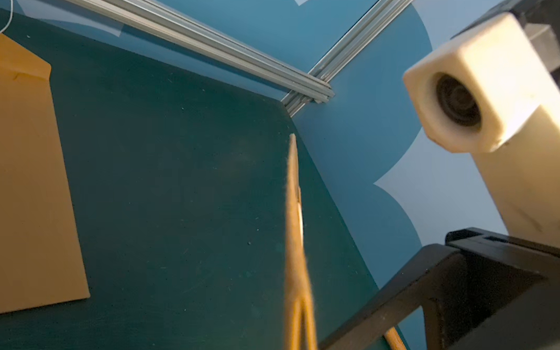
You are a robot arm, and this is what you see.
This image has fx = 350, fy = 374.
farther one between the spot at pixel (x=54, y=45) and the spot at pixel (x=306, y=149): The spot at pixel (x=306, y=149)
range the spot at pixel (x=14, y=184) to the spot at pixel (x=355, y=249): 53 cm
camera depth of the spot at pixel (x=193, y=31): 51 cm
